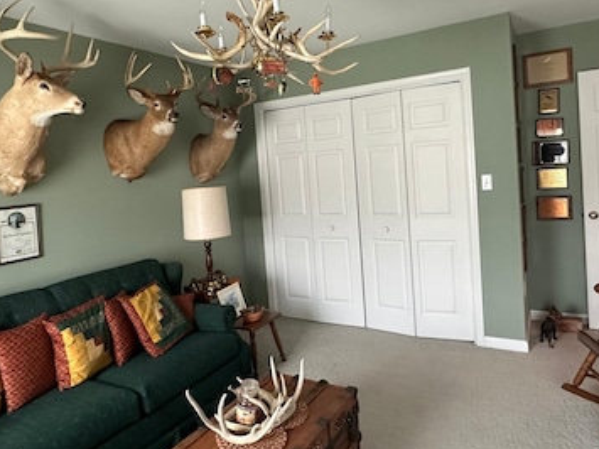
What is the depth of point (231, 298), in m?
3.26
